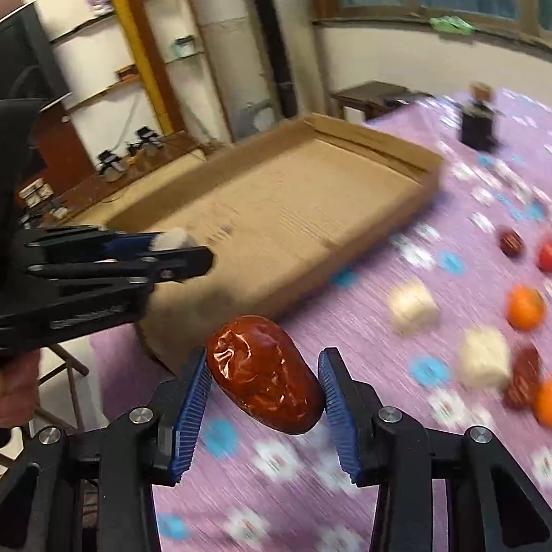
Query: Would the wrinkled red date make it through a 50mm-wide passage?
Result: Yes.
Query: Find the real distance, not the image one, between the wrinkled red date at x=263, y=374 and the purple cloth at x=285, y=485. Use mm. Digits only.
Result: 98
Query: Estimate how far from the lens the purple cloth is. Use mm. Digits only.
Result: 147
